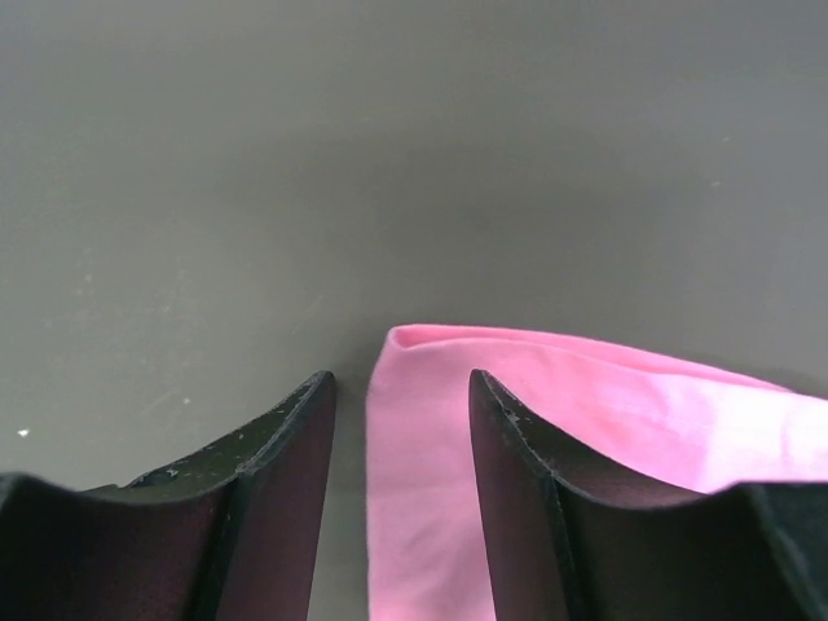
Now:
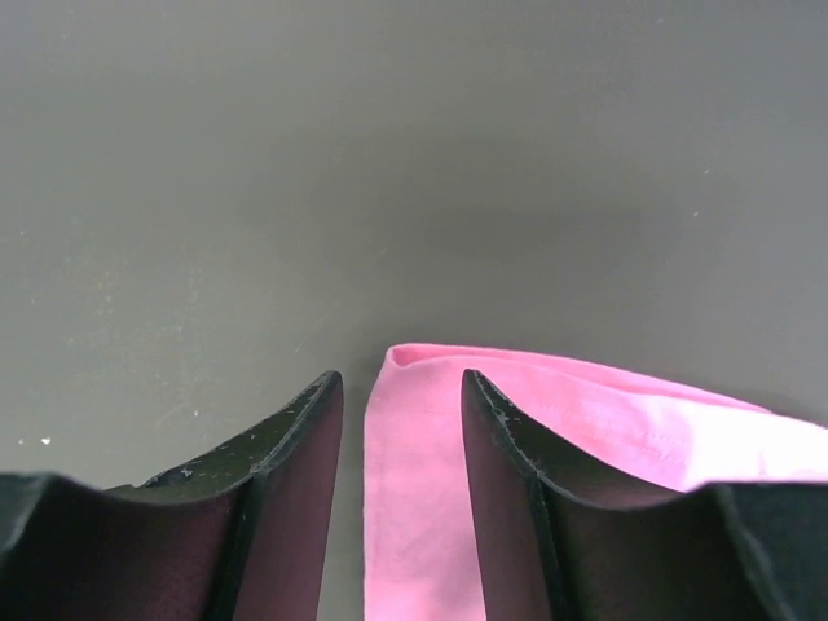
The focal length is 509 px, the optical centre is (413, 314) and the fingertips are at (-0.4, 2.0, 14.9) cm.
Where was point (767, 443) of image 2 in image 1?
[791, 424]
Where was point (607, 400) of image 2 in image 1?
[623, 381]
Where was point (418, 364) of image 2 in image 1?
[422, 347]
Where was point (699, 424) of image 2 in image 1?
[720, 405]
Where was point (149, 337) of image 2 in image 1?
[134, 318]
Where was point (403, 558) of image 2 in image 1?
[409, 550]
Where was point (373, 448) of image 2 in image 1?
[375, 436]
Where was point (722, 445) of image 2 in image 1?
[744, 426]
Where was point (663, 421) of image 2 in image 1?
[682, 402]
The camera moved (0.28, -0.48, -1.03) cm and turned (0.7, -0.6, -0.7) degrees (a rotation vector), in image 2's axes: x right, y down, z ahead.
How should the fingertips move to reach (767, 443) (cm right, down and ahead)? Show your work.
In image 1: (791, 424)
Lens distortion: small
With the camera's turn undone = (791, 424) rotated by (-0.7, 0.6, 0.7) degrees = (799, 436)
Parallax in x = 799 - 767 = 32 px
Pixels from centre = 799 - 413 = 386 px
Depth = (focal length · move right - pixels from centre · move ahead) / parallax = (509 · 0.28 - 386 · (-1.03)) / 32 = (142.52 - (-397.58)) / 32 = 540.1 / 32 = 16.9 cm
Right of the camera = (x - centre x) · depth / focal length = (767 - 413) · 16.9 / 509 = 11.8 cm
Down from the camera = (y - centre y) · depth / focal length = (443 - 314) · 16.9 / 509 = 4.3 cm
From the fingertips = (right, down, depth) - fingertips = (11.8, 4.3, 16.9) - (-0.4, 2.0, 14.9) = (12.2, 2.3, 2.0) cm
If I closed now, would that point be between the fingertips? no
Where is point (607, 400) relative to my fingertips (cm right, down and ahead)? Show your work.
In image 1: (623, 381)
Lens distortion: small
With the camera's turn undone = (623, 381) rotated by (-0.7, 0.6, 0.7) degrees = (629, 390)
Parallax in x = 629 - 607 = 22 px
Pixels from centre = 629 - 413 = 216 px
Depth = (focal length · move right - pixels from centre · move ahead) / parallax = (509 · 0.28 - 216 · (-1.03)) / 22 = (142.52 - (-222.48)) / 22 = 365 / 22 = 16.6 cm
Right of the camera = (x - centre x) · depth / focal length = (607 - 413) · 16.6 / 509 = 6.3 cm
Down from the camera = (y - centre y) · depth / focal length = (400 - 314) · 16.6 / 509 = 2.8 cm
From the fingertips = (right, down, depth) - fingertips = (6.3, 2.8, 16.6) - (-0.4, 2.0, 14.9) = (6.7, 0.8, 1.7) cm
If I closed now, would that point be between the fingertips? no
